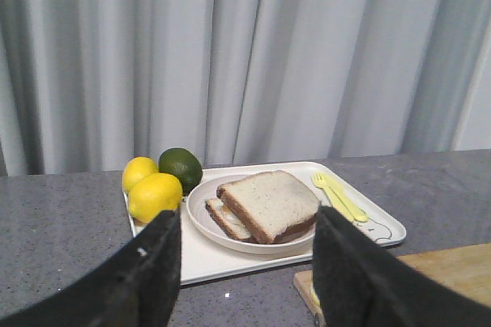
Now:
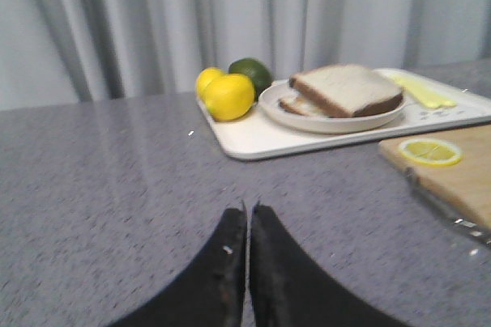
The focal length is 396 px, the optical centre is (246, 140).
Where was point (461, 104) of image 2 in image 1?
[371, 218]
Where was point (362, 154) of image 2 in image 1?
[278, 283]
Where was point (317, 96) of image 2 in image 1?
[242, 214]
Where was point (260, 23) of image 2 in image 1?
[196, 111]
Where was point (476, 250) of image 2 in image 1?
out of view
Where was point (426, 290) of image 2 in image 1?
out of view
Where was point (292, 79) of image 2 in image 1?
[220, 188]
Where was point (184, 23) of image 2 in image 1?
[117, 104]
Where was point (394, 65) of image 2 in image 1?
[320, 153]
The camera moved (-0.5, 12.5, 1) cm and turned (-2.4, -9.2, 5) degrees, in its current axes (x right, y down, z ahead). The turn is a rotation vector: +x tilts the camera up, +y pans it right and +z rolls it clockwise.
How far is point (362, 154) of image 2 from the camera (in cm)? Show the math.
Match in image 1: (278, 283)
Lens distortion: small
With the camera's turn undone = (278, 283) rotated by (2.4, 9.2, -5) degrees = (354, 262)
Shift in y = 262 - 154 = 108 px
Pixels from centre = 262 - 140 = 122 px
Depth = (focal length × move down - pixels from centre × move ahead) / shift = (396 × 12.5 - 122 × 1) / 108 = (4950 - 122) / 108 = 4828 / 108 = 44.7 cm
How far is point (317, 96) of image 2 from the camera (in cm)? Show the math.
Match in image 1: (242, 214)
Lens distortion: small
With the camera's turn undone = (242, 214) rotated by (2.4, 9.2, -5) degrees = (312, 195)
Shift in y = 195 - 96 = 99 px
Pixels from centre = 195 - 140 = 55 px
Depth = (focal length × move down - pixels from centre × move ahead) / shift = (396 × 12.5 - 55 × 1) / 99 = (4950 - 55) / 99 = 4895 / 99 = 49.4 cm
